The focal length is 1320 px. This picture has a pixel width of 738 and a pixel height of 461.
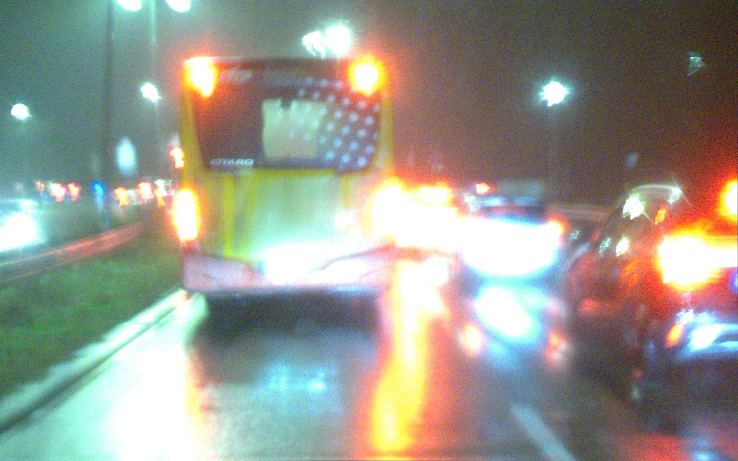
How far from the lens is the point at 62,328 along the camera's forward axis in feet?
48.8

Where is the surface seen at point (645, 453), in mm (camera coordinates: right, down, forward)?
(1641, 1336, 7754)

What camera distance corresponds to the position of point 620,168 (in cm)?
7279

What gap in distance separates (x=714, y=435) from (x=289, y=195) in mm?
6715

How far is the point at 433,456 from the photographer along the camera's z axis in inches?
305

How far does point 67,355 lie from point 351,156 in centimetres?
428

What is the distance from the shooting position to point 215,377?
1499 centimetres

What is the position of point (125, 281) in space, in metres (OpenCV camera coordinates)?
(-3.67, 0.85, 20.02)

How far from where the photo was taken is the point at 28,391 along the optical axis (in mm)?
10386

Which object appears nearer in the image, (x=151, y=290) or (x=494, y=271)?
(x=151, y=290)

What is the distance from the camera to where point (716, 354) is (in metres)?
9.46

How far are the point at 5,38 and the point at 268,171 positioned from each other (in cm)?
353

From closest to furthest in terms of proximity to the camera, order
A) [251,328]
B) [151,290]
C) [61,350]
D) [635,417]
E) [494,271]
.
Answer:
[635,417] → [61,350] → [251,328] → [151,290] → [494,271]

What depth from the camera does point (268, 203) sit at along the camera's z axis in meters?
15.0

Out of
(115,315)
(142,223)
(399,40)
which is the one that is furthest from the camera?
(399,40)

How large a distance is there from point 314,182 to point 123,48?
12763 millimetres

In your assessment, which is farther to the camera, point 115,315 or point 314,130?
point 115,315

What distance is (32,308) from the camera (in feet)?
50.9

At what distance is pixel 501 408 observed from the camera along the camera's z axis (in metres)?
9.43

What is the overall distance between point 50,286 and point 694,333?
1064 centimetres

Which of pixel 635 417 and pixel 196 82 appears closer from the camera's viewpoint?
pixel 635 417

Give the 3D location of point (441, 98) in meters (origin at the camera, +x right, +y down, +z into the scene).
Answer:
(3.95, -6.65, 69.18)

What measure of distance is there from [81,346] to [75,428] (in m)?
4.70
